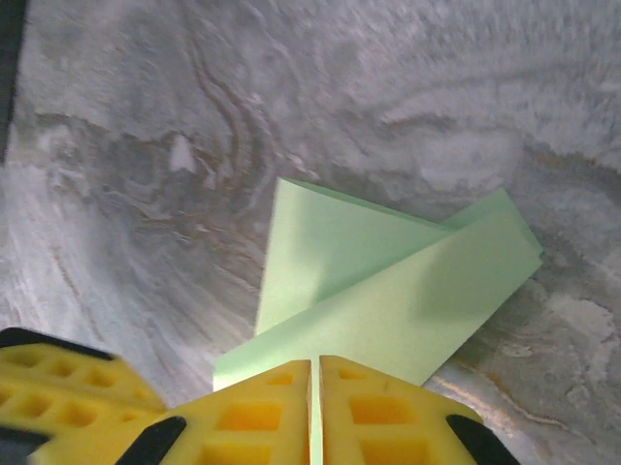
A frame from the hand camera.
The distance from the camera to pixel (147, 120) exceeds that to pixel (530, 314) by 11.3 centimeters.
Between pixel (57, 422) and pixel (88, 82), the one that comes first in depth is pixel (57, 422).
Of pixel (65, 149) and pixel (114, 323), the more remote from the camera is pixel (65, 149).
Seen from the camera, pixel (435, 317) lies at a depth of 9.2 centimeters.
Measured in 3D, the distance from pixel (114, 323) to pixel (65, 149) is 14.5 centimeters.
